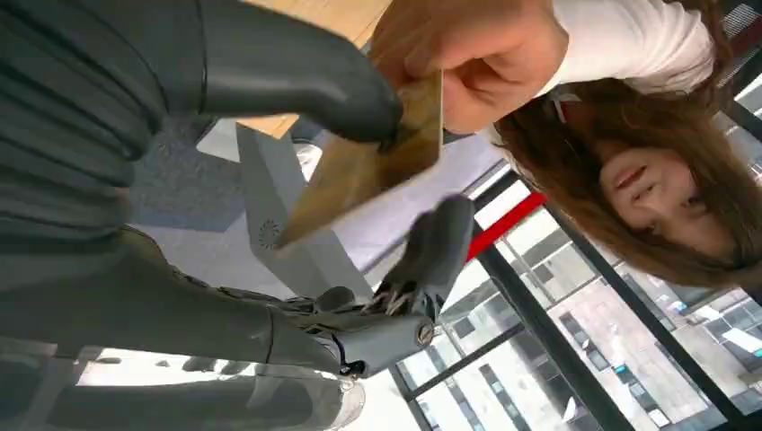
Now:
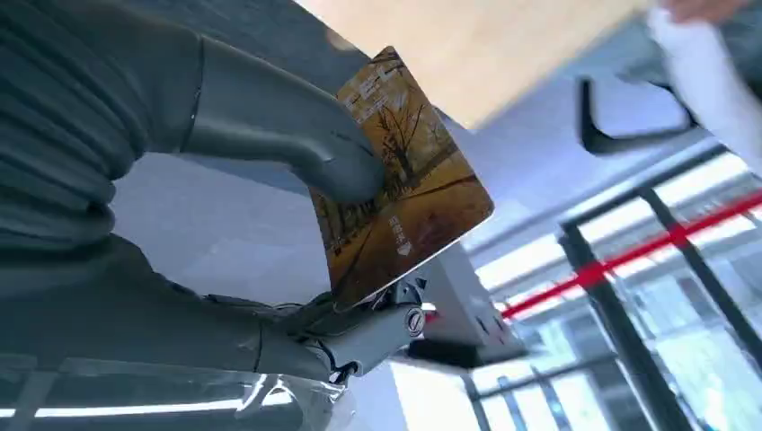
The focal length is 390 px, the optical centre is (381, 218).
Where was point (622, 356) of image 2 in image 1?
[530, 327]
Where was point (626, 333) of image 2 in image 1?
[529, 304]
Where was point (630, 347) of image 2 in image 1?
[534, 318]
